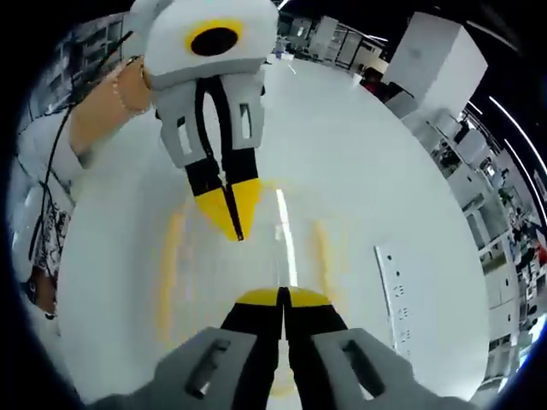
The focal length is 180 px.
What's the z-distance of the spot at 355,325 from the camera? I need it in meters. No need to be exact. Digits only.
0.19
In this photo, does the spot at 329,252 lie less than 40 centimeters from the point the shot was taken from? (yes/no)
yes
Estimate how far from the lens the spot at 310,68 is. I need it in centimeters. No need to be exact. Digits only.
97
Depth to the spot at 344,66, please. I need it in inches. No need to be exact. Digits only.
198
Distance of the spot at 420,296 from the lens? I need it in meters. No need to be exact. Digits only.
0.23
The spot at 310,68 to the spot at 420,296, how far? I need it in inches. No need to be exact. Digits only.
53
